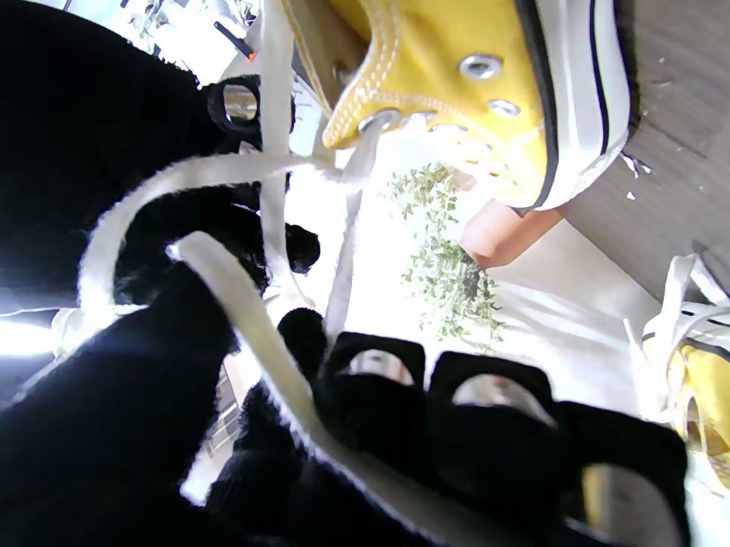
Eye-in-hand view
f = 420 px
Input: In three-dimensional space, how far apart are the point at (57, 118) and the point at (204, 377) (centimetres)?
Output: 11.2
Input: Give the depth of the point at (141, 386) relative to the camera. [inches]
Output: 2.4
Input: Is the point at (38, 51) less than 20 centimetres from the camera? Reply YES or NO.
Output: YES.
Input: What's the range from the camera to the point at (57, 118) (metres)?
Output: 0.127
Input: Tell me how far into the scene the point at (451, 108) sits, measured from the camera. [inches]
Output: 4.0
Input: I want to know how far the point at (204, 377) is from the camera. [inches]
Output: 2.6
